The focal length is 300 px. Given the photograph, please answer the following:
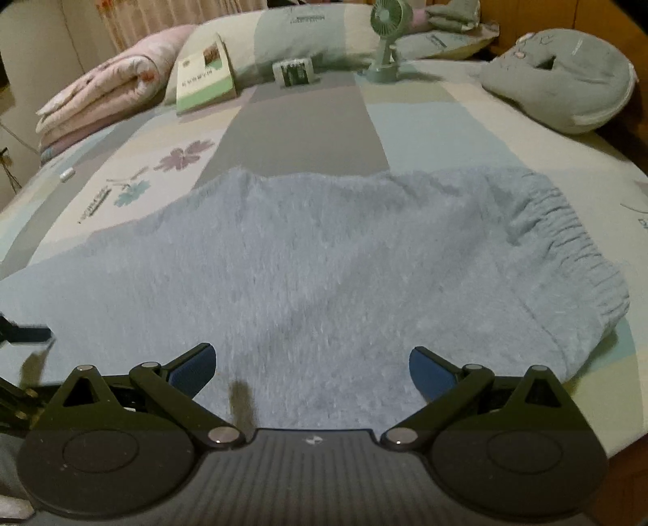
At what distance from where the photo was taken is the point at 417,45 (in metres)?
0.66

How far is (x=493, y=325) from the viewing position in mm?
154

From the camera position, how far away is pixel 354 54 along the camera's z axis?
0.57 metres

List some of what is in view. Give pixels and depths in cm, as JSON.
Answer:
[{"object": "patchwork bedspread", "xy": [300, 121], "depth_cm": 42.8}]

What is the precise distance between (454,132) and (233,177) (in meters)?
0.29

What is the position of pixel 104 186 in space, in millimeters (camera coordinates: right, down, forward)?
(-397, -174, 446)

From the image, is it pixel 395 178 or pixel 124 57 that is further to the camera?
pixel 124 57

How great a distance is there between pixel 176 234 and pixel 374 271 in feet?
0.65

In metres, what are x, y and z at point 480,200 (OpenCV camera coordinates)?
(0.127, -0.060, 0.202)

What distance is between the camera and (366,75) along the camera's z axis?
21.27 inches

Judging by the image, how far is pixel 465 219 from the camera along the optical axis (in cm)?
20.5

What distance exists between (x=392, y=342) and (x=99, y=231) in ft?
1.34

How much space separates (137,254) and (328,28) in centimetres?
70.7

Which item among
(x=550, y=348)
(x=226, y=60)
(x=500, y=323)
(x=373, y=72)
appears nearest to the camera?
(x=550, y=348)

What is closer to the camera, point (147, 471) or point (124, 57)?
point (147, 471)

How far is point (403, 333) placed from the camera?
0.561 ft

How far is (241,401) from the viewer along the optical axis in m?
0.16

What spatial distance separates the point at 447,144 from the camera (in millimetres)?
322
